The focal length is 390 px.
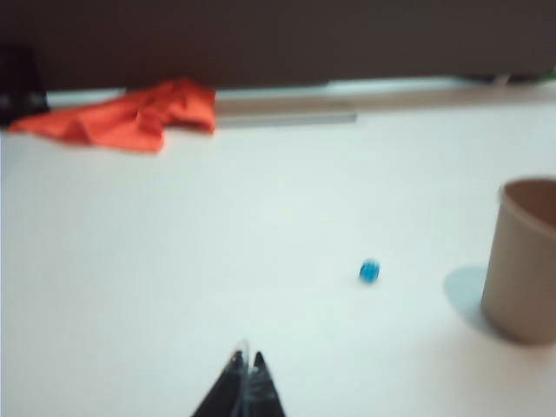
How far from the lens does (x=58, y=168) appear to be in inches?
18.29

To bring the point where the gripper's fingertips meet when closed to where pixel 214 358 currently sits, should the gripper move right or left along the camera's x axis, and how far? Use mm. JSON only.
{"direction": "left", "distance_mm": 35}

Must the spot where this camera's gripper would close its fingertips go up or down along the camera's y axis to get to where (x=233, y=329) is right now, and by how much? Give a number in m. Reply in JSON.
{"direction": "down", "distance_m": 0.043}

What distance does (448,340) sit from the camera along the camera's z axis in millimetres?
259

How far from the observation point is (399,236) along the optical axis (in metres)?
0.35

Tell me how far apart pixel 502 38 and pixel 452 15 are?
11.1 centimetres

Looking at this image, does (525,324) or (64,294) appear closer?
(525,324)

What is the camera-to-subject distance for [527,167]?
46.9cm

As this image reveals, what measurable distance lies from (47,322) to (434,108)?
23.61 inches

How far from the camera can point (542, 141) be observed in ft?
1.75

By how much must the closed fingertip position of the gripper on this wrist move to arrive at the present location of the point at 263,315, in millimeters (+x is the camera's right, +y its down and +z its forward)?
(-6, 37, 182)

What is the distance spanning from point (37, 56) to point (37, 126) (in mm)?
135

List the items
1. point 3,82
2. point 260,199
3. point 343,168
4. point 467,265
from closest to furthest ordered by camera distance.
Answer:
point 467,265 → point 260,199 → point 343,168 → point 3,82

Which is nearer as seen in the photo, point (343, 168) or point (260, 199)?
point (260, 199)

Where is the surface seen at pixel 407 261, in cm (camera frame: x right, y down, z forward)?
(10.0, 4.3, 32.6)

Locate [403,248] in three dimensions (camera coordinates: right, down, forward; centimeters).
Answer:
(10.2, 3.4, 34.0)

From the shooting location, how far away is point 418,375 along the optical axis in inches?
9.37

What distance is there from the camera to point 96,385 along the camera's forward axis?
0.23m

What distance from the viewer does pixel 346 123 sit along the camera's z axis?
1.923 feet

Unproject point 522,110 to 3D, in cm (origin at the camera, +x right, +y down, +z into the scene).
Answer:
(37.6, -15.7, 62.9)

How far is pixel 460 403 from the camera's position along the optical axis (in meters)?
0.22

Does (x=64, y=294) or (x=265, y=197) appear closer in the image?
(x=64, y=294)

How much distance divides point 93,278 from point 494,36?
28.27 inches

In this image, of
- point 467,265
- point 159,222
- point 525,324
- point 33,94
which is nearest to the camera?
point 525,324

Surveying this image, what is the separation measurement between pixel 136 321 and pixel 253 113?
42.1cm

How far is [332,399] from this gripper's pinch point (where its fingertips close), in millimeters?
152

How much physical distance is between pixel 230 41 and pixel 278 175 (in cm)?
29.0
